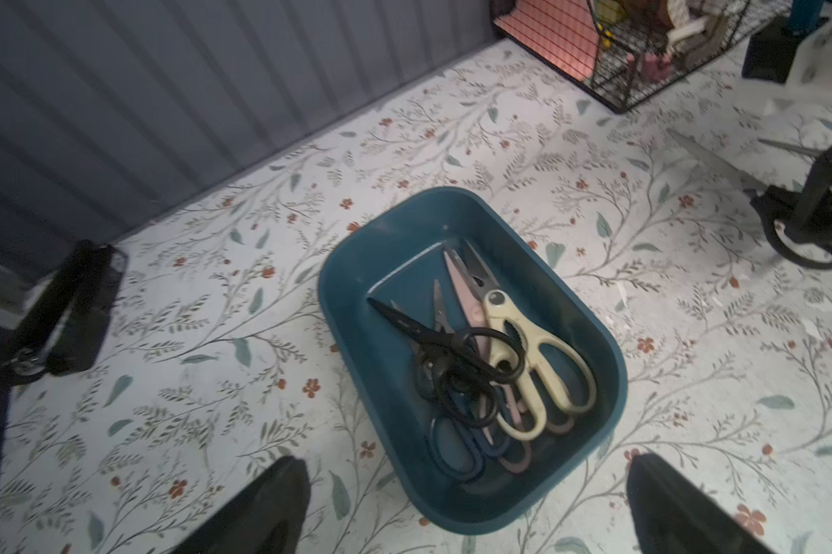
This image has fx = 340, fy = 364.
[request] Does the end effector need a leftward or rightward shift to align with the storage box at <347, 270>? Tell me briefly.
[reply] Left, as far as I can tell.
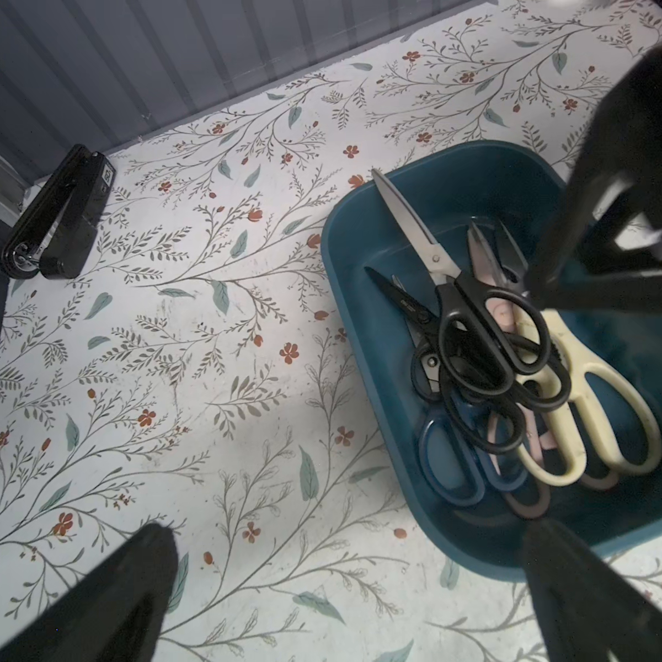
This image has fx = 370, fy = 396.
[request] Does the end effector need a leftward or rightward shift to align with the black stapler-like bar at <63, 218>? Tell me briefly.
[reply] Left, as far as I can tell.
